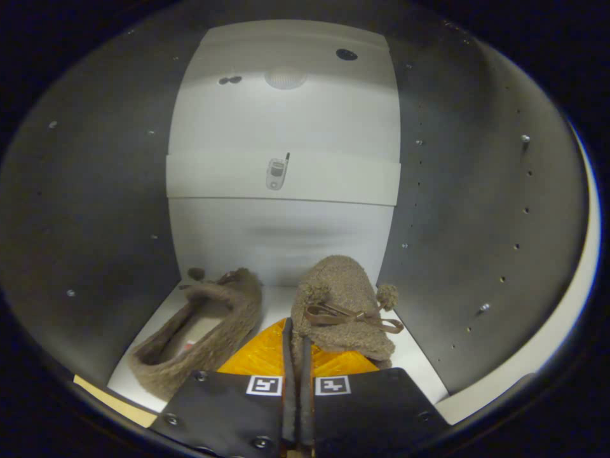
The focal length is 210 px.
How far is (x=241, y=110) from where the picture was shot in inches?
9.25

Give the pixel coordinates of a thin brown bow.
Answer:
(351,315)

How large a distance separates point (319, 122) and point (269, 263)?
247mm

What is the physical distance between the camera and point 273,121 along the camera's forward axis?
24.5 cm

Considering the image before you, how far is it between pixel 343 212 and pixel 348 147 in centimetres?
10.5

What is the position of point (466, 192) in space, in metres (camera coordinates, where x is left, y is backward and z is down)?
(-0.151, -0.150, -0.041)

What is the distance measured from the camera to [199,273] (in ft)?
1.015

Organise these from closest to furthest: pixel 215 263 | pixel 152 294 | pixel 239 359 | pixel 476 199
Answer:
pixel 239 359
pixel 476 199
pixel 152 294
pixel 215 263

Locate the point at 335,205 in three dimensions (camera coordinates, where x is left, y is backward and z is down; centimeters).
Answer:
(-4.3, -28.7, -3.8)

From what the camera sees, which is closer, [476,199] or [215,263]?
[476,199]

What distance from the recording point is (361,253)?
0.315 meters

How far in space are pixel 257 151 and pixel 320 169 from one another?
90 mm

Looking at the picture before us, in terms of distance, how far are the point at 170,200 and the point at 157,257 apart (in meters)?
0.099

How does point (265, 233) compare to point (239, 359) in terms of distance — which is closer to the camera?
point (239, 359)

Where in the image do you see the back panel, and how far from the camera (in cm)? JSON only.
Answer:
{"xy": [283, 126], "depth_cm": 24.9}

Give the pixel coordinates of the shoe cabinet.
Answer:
[80, 210]

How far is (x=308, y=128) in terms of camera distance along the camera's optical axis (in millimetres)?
252

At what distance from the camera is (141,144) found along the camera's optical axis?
173 millimetres

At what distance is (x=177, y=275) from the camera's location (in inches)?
11.56

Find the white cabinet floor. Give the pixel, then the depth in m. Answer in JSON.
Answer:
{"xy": [420, 366], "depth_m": 0.153}

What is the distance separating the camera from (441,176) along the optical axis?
186 millimetres
